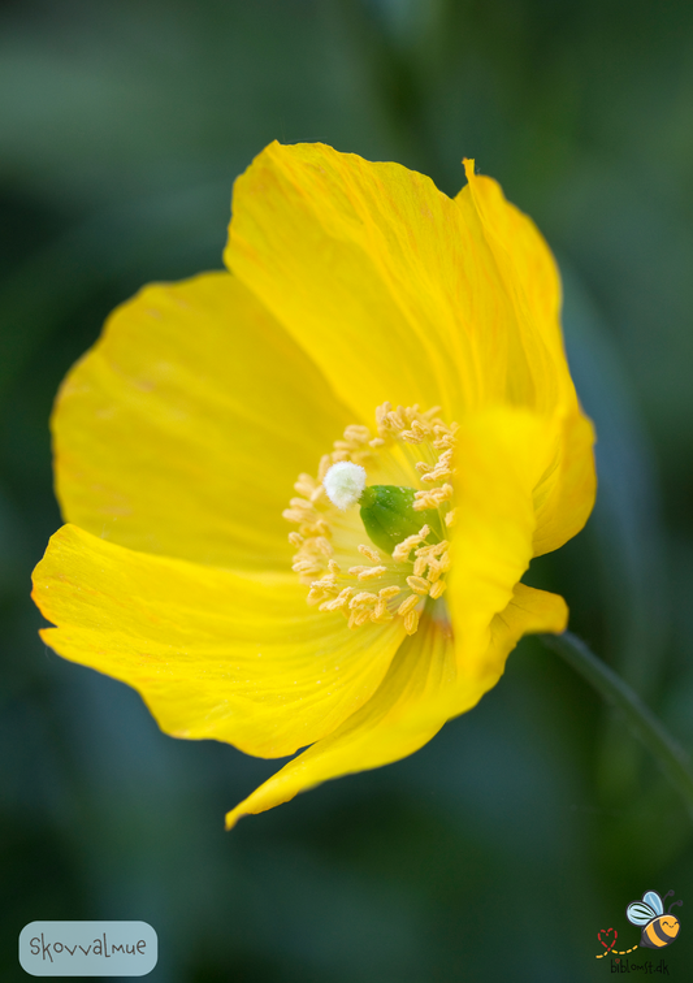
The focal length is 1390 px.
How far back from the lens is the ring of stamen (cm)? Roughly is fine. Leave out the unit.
13

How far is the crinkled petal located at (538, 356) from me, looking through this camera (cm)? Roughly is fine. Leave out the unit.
10

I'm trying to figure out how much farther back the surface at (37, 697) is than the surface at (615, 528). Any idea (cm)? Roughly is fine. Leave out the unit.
2

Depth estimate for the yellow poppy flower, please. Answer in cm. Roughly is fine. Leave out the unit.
13

